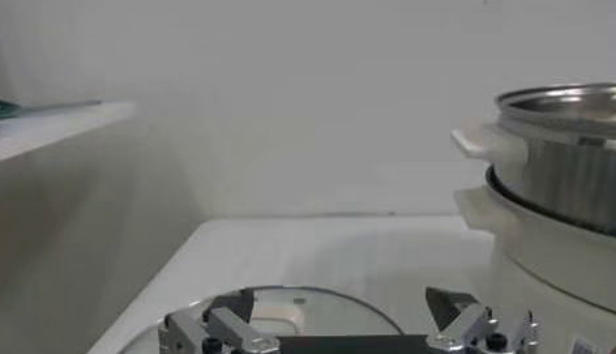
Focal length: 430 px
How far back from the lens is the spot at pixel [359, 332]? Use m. 0.418 m.
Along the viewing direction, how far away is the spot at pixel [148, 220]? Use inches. 30.4 in.
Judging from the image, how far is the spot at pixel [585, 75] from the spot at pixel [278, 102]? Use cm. 46.0 cm.
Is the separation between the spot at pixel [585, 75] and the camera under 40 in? Yes.
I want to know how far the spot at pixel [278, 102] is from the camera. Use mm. 685 mm.
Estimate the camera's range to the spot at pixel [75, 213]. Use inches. 30.9 in.
